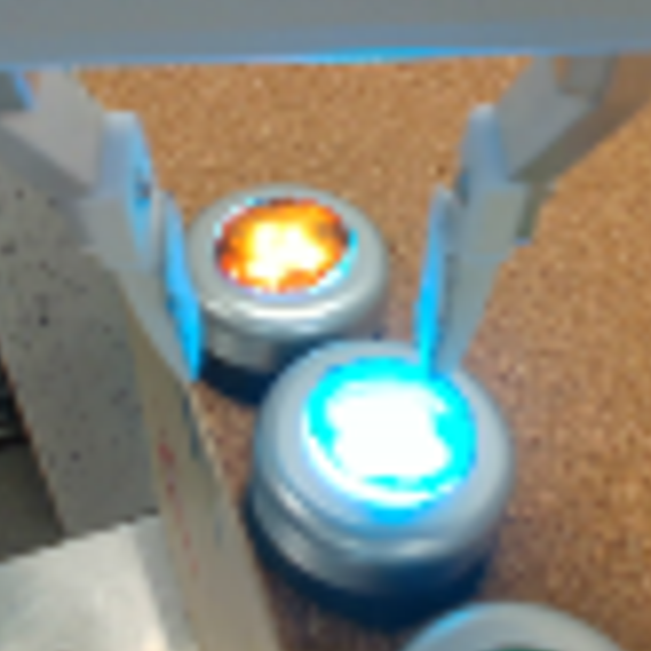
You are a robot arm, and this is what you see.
- What's the z-distance of the blue led light @ <392, 424> from the camera?
- 20.7cm
- distance camera point <623, 305>
- 30.2cm
- Along the viewing direction, how far away is point <400, 543>?
- 19.4cm
